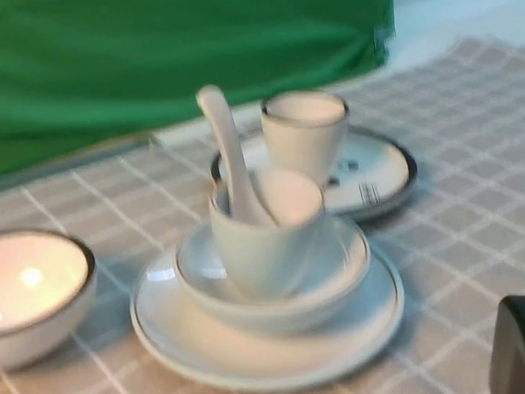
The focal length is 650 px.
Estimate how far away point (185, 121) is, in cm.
73.3
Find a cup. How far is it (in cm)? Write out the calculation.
Location: (304, 114)
Opposite edges: (261, 117), (341, 145)
Span in pixels = √((341 − 261)² + (145 − 117)²) = 85 px
Actual span ≈ 7.3 cm
Depth = focal length × actual span / span in pixels = 650 × 7.3 / 85 = 55.8 cm
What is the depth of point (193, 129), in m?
0.72
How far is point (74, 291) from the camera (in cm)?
38.1
